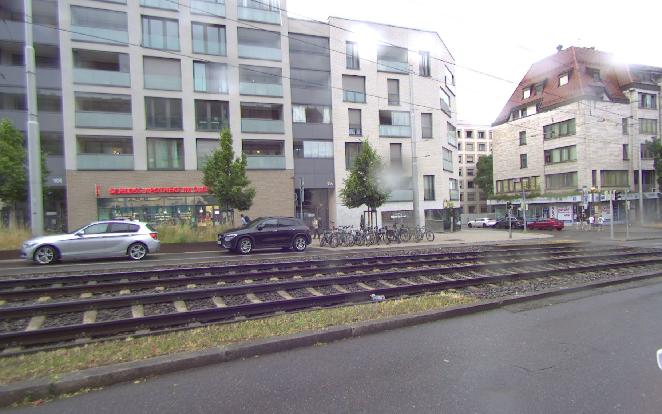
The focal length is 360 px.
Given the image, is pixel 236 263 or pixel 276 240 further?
pixel 276 240

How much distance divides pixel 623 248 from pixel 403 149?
19.0 m

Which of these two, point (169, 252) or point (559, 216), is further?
point (559, 216)

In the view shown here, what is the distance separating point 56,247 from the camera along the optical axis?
12.1 metres

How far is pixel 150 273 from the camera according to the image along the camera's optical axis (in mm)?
8937

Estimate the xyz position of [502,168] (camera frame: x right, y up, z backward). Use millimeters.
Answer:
(25878, 5516, -54401)

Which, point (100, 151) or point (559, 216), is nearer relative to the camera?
point (100, 151)

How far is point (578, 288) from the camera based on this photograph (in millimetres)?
7086

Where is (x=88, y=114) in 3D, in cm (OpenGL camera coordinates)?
(-1687, 616, -2477)

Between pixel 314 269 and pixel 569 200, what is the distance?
46.7 m

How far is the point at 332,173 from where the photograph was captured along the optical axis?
31125 mm

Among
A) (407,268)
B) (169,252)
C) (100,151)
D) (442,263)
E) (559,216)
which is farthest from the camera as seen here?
(559,216)

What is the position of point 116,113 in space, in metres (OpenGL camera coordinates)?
(-15.21, 6.37, -25.28)

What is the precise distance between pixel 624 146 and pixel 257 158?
1844 inches

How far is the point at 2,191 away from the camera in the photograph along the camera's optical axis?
57.0 feet

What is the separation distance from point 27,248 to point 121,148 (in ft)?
57.9

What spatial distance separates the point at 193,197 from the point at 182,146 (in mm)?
3764

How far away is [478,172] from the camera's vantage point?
78.0 m

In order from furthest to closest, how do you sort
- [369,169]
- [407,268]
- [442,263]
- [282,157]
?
[282,157]
[369,169]
[442,263]
[407,268]

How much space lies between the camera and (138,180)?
25.8 m

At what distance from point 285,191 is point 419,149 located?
1370cm

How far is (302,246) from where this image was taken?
17.3 metres

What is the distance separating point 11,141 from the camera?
17730 millimetres
